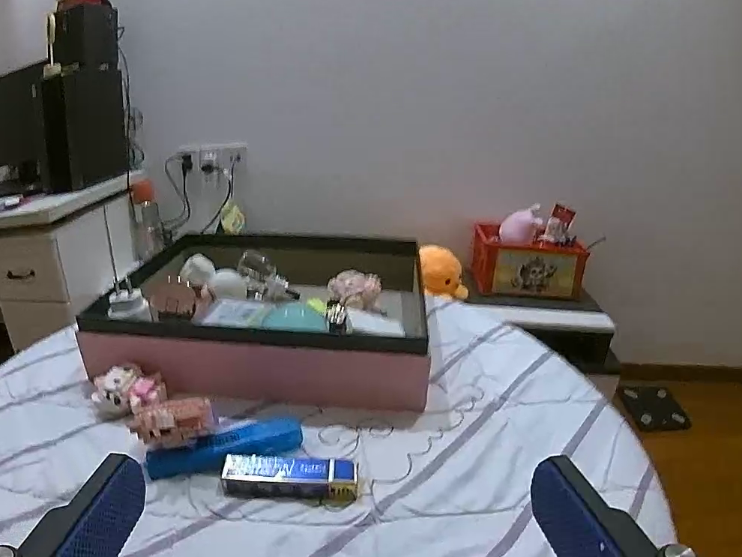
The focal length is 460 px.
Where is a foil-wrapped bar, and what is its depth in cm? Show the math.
Location: (290, 477)
Edges: (220, 476), (359, 481)
Size in pixels = sqrt((359 - 220)^2 + (481 - 476)^2) = 139 px
Real size ≈ 8.0 cm
Distance from the camera = focal length * real size / size in pixels = 460 * 8.0 / 139 = 26.5 cm
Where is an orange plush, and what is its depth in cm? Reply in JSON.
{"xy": [442, 271], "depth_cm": 118.4}
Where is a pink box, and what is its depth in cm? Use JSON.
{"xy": [255, 366], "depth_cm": 32.6}
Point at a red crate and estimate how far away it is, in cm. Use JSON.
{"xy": [536, 269], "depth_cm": 122.7}
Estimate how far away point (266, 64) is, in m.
1.242
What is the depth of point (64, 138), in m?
1.068
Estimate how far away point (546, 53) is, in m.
1.120
